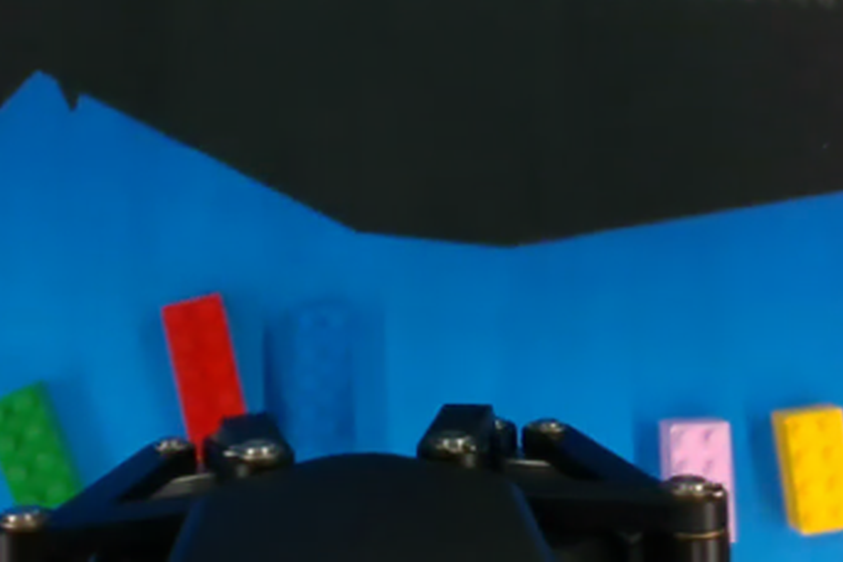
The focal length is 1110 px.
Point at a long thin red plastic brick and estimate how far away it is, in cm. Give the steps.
Position in the image: (195, 316)
Edges: (177, 377), (234, 364)
Apparent span = sqrt((234 - 177)**2 + (377 - 364)**2) = 58 px
True span ~ 1.6 cm
Depth = focal length * true span / apparent span = 1110 * 1.6 / 58 = 30.6 cm
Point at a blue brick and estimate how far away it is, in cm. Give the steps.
Position in the image: (311, 378)
Edges: (267, 380), (353, 380)
Apparent span = 353 - 267 = 86 px
True span ~ 2.4 cm
Depth = focal length * true span / apparent span = 1110 * 2.4 / 86 = 31.0 cm
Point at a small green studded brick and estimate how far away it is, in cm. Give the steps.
Position in the image: (20, 417)
Edges: (0, 461), (62, 438)
Apparent span = sqrt((62 - 0)**2 + (461 - 438)**2) = 66 px
True span ~ 1.7 cm
Depth = focal length * true span / apparent span = 1110 * 1.7 / 66 = 28.6 cm
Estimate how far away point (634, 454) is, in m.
0.312
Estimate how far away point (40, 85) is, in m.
0.313
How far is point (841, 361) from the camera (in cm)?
31.9
